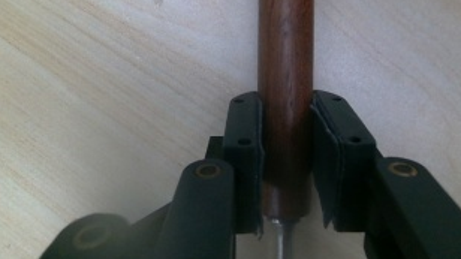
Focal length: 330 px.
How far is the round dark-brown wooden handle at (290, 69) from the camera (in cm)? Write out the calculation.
Physical size ≈ 1.4 cm
Edges: (259, 69), (312, 69)
Apparent size = 312 - 259 = 53 px
Distance = focal length * physical size / apparent size = 330 * 1.4 / 53 = 8.7 cm
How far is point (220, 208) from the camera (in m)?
0.058
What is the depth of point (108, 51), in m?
0.115
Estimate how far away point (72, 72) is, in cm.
11.5
